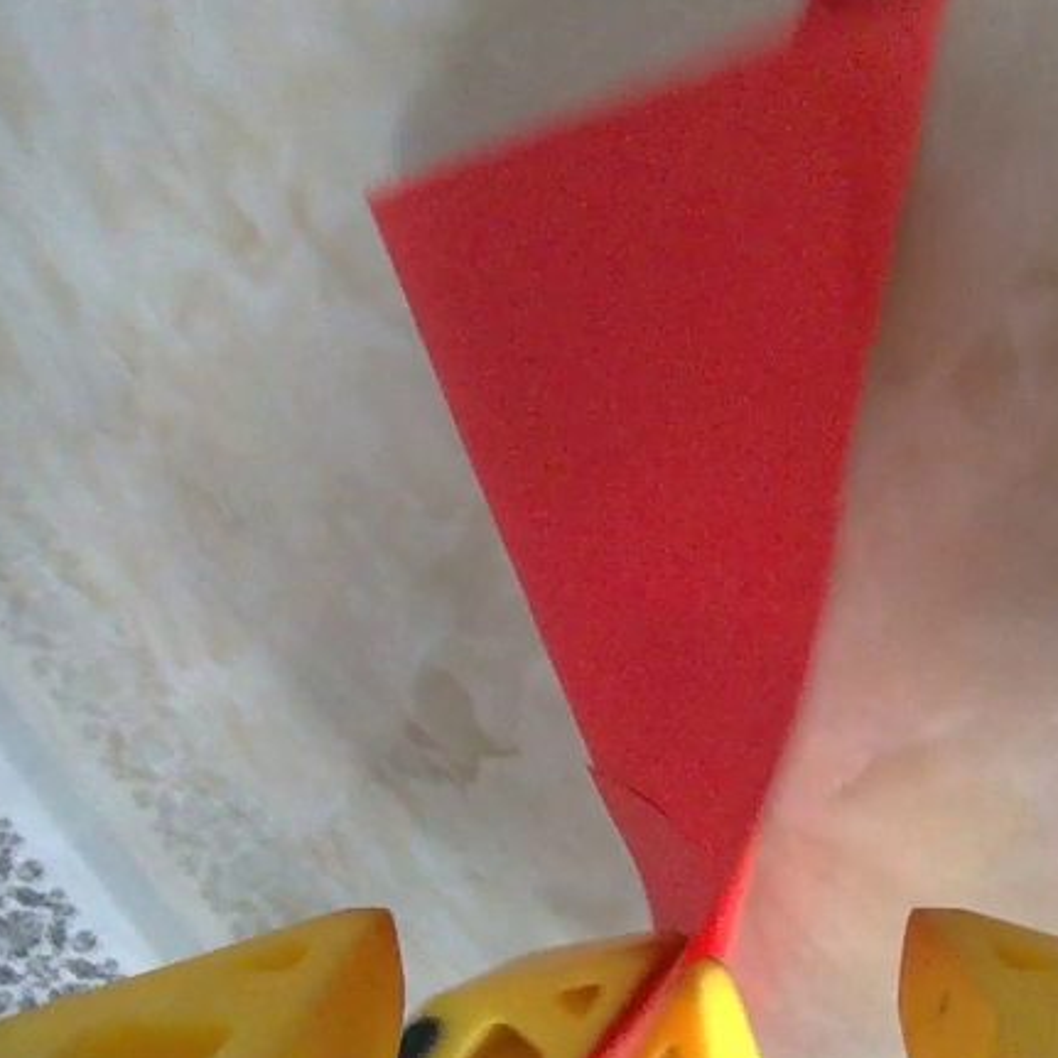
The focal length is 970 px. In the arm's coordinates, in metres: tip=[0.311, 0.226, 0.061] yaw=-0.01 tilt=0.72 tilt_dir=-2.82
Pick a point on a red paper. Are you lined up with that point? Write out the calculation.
Red paper: at (641, 285)
Going straight down, the gripper lands at: (907, 672)
Gap right in the image ≈ -0.041 m
Gap up in the image ≈ 0.042 m
Image right, in the arm's axes = (cos(yaw), sin(yaw)) = (cos(-0.01), sin(-0.01)) = (1.000, -0.010)
Image up, in the arm's axes = (-sin(yaw), cos(yaw)) = (0.010, 1.000)
Move = gap right × image right + gap up × image up = -0.041 × (1.000, -0.010) + 0.042 × (0.010, 1.000) = (-0.041, 0.042) m
New position = tip + move = (0.311, 0.226) + (-0.041, 0.042) = (0.270, 0.268) m
Length of the move = √((-0.041)² + 0.042²) = 0.059 m
Lined up (within 0.02 m)? 0.059 ≥ 0.02, so no
